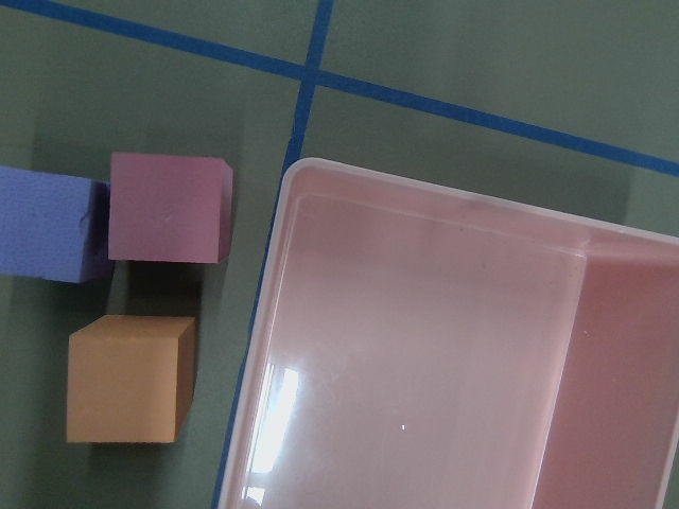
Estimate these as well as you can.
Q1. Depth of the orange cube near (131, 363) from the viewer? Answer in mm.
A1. 280

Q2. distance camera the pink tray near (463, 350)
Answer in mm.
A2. 360

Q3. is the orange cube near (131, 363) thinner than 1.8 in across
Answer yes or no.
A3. No.

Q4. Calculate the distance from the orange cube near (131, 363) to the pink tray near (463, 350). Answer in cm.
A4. 22.5

